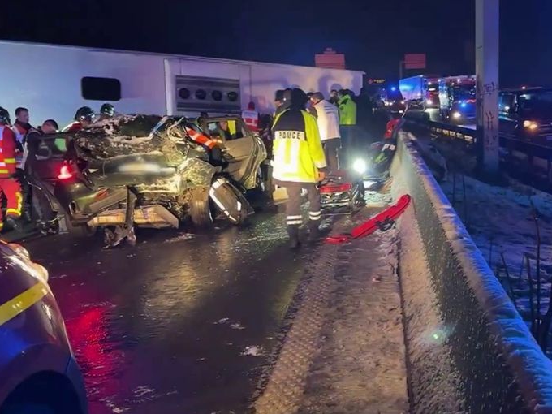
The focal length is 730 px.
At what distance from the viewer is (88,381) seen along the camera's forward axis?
17.3 ft

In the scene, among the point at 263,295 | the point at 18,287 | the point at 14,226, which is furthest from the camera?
the point at 14,226

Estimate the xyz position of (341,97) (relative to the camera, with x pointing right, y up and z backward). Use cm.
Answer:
(149, 251, -1671)

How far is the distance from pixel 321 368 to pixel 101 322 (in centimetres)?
235

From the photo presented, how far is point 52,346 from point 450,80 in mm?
35669

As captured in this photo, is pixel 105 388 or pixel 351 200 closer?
pixel 105 388

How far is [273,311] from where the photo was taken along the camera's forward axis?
665 cm

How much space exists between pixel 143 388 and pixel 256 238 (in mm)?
4953

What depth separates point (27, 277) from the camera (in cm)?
321

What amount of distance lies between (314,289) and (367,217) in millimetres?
3843

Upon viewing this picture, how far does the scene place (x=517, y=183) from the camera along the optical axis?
14832mm

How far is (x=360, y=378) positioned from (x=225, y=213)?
19.3 ft

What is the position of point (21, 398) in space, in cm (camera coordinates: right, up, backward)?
(-99, -75, -292)

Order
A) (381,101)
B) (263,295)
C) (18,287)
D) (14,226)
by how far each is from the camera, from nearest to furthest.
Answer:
(18,287) < (263,295) < (14,226) < (381,101)

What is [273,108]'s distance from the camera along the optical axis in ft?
71.5

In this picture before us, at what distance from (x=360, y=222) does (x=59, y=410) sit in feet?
25.0

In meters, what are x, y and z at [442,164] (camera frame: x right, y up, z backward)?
(3.37, 0.87, -14.79)

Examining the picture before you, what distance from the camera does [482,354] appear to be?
335 centimetres

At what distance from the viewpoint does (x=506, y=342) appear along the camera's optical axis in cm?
305

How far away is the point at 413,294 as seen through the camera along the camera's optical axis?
19.9 ft

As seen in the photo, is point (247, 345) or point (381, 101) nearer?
point (247, 345)

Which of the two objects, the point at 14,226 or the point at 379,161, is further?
the point at 379,161

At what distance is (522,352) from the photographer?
2.89m
